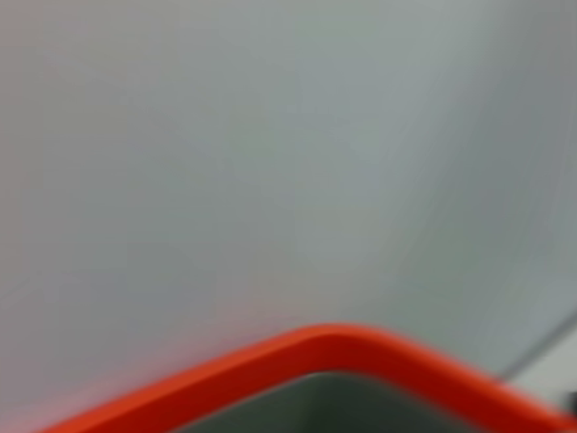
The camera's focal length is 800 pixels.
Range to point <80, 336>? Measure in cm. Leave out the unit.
31.1
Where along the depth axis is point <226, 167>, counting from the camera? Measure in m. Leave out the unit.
0.339
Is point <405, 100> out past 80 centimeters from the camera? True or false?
false
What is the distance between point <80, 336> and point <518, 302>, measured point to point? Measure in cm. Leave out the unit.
44.9
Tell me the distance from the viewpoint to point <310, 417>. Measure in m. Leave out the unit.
0.403
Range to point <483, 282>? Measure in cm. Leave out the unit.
59.4
